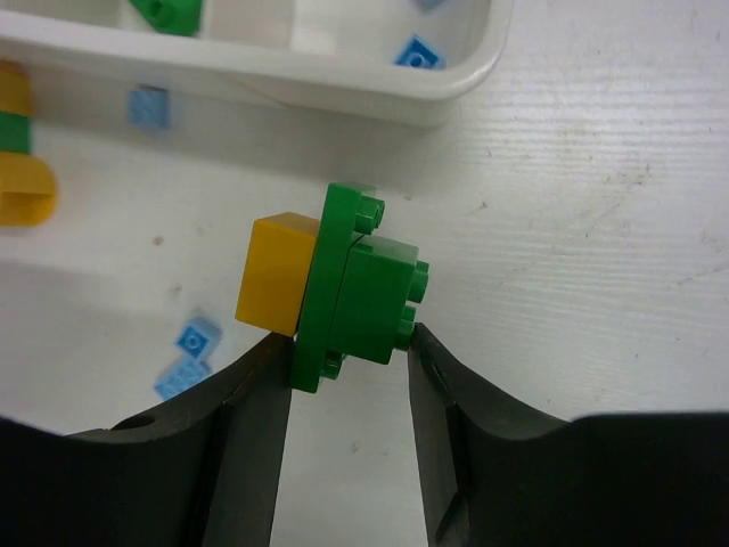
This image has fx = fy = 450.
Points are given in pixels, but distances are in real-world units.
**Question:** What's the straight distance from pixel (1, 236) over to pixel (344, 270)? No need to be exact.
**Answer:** About 23 cm.

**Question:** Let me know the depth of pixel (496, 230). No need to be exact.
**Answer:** Its depth is about 19 cm.

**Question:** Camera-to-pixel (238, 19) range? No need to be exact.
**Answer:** Somewhere near 15 cm.

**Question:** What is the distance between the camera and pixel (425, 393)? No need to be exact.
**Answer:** 11 cm, roughly.

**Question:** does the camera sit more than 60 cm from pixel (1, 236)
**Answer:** Nope.

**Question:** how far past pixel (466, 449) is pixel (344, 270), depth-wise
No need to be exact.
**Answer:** About 6 cm.

